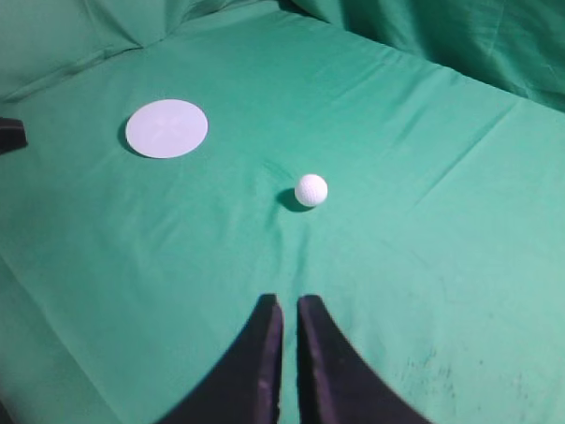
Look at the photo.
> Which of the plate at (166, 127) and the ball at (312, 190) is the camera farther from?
The plate is the more distant one.
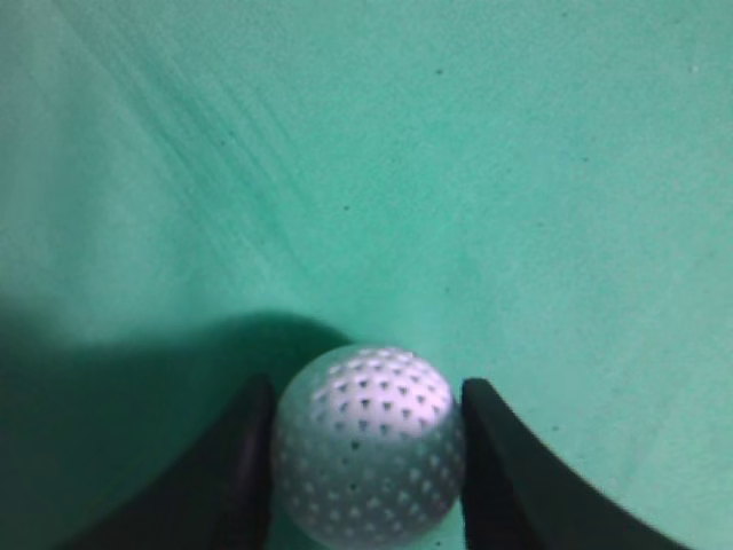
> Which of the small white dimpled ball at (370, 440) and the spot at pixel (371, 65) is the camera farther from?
The spot at pixel (371, 65) is the more distant one.
